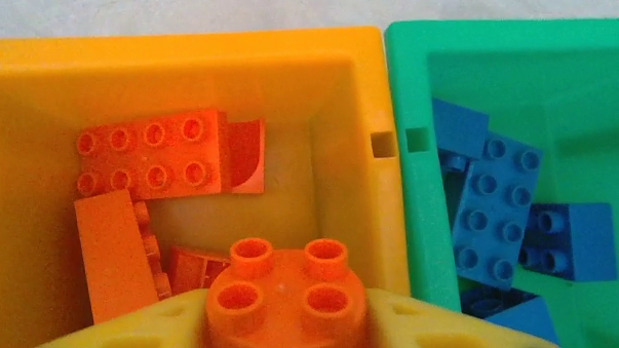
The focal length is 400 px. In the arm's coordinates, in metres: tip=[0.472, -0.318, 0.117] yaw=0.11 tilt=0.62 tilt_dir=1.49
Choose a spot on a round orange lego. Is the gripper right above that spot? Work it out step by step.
Round orange lego: at (282, 305)
Where the gripper would land: (288, 310)
Gap right in the image ≈ -0.003 m
Gap up in the image ≈ 0.004 m
Image right, in the arm's axes = (cos(yaw), sin(yaw)) = (cos(0.11), sin(0.11)) = (0.994, 0.110)
Image up, in the arm's axes = (-sin(yaw), cos(yaw)) = (-0.110, 0.994)
Move = gap right × image right + gap up × image up = -0.003 × (0.994, 0.110) + 0.004 × (-0.110, 0.994) = (-0.003, 0.004) m
Target = tip + move = (0.472, -0.318) + (-0.003, 0.004) = (0.469, -0.314) m
Distance to move = √((-0.003)² + 0.004²) = 0.005 m
Lined up (within 0.02 m)? 0.005 < 0.02, so yes
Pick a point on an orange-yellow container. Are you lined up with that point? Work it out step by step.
Orange-yellow container: at (168, 49)
Where the gripper would land: (288, 310)
Gap right in the image ≈ -0.031 m
Gap up in the image ≈ 0.068 m
Image right, in the arm's axes = (cos(yaw), sin(yaw)) = (cos(0.11), sin(0.11)) = (0.994, 0.110)
Image up, in the arm's axes = (-sin(yaw), cos(yaw)) = (-0.110, 0.994)
Move = gap right × image right + gap up × image up = -0.031 × (0.994, 0.110) + 0.068 × (-0.110, 0.994) = (-0.038, 0.064) m
Target = tip + move = (0.472, -0.318) + (-0.038, 0.064) = (0.434, -0.254) m
Distance to move = √((-0.038)² + 0.064²) = 0.074 m
Lined up (within 0.02 m)? 0.074 ≥ 0.02, so no
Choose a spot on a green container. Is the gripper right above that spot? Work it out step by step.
Green container: at (496, 34)
Where the gripper would land: (288, 310)
Gap right in the image ≈ 0.065 m
Gap up in the image ≈ 0.074 m
Image right, in the arm's axes = (cos(yaw), sin(yaw)) = (cos(0.11), sin(0.11)) = (0.994, 0.110)
Image up, in the arm's axes = (-sin(yaw), cos(yaw)) = (-0.110, 0.994)
Move = gap right × image right + gap up × image up = 0.065 × (0.994, 0.110) + 0.074 × (-0.110, 0.994) = (0.056, 0.081) m
Target = tip + move = (0.472, -0.318) + (0.056, 0.081) = (0.528, -0.237) m
Distance to move = √(0.056² + 0.081²) = 0.098 m
Lined up (within 0.02 m)? 0.098 ≥ 0.02, so no
